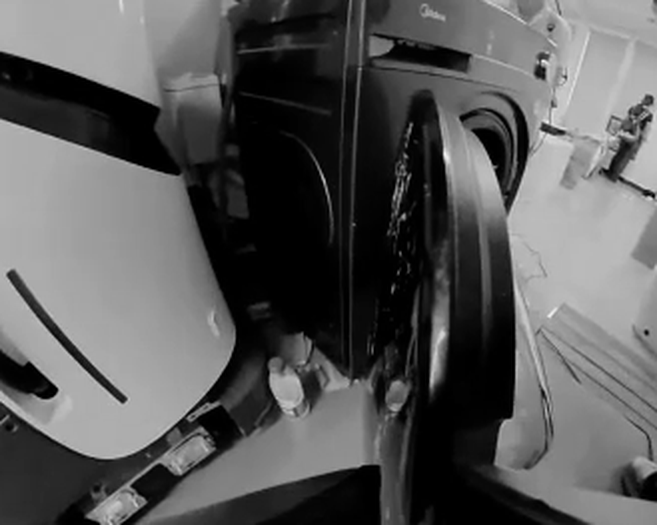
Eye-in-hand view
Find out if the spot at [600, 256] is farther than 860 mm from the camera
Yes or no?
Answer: yes
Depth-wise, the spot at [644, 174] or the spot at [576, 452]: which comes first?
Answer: the spot at [576, 452]
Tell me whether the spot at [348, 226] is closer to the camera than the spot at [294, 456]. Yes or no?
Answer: yes
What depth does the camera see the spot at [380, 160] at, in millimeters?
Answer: approx. 429 mm
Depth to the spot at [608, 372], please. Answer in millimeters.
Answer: approx. 809 mm
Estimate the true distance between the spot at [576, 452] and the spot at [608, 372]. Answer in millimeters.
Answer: approx. 564 mm
